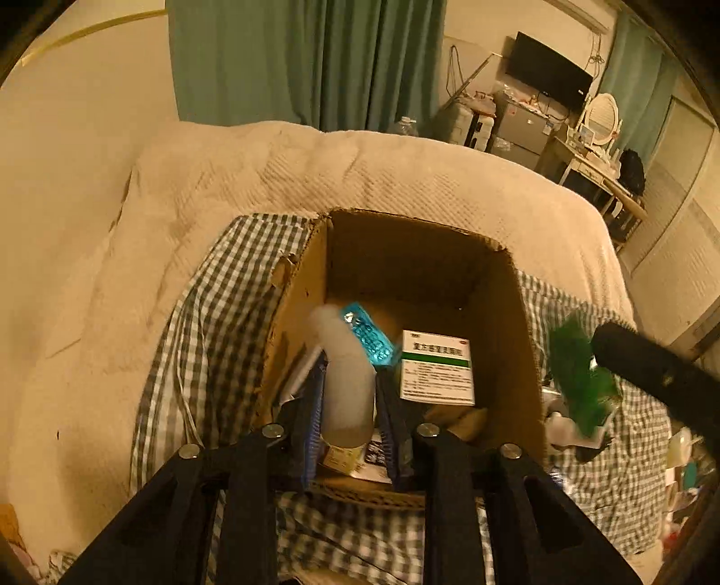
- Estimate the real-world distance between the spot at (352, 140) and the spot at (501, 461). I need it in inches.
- 26.0 in
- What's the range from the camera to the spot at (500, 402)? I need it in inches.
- 9.8 in
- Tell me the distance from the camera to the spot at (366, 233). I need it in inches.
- 12.0 in
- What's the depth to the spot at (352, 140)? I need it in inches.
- 22.0 in
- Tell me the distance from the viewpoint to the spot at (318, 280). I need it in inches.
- 12.5 in
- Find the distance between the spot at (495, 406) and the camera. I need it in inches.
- 10.1 in
